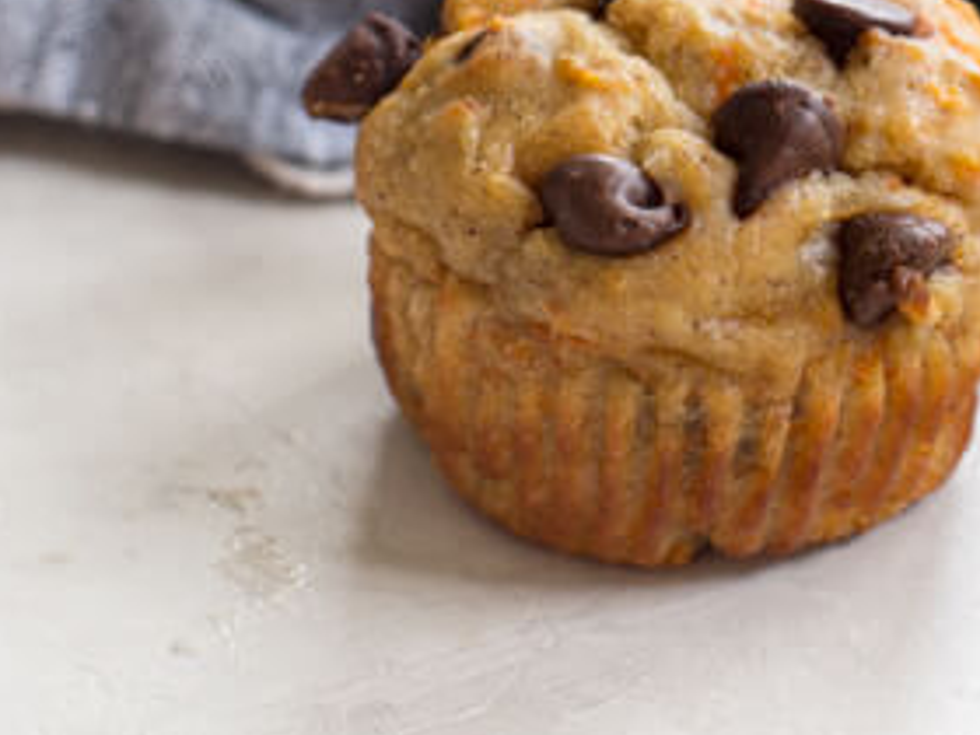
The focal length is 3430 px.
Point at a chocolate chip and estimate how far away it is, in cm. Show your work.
Pixel: (610, 208)
Edge pixels: (540, 187), (684, 229)
Size in the image = sqrt((684 - 540)**2 + (229 - 187)**2) = 150 px
True size ~ 1.3 cm
Depth = focal length * true size / size in the image = 3430 * 1.3 / 150 = 29.7 cm
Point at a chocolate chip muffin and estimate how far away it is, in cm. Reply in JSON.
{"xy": [691, 236], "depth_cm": 30.9}
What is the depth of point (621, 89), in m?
0.32
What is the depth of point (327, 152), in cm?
37.3
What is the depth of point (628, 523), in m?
0.32
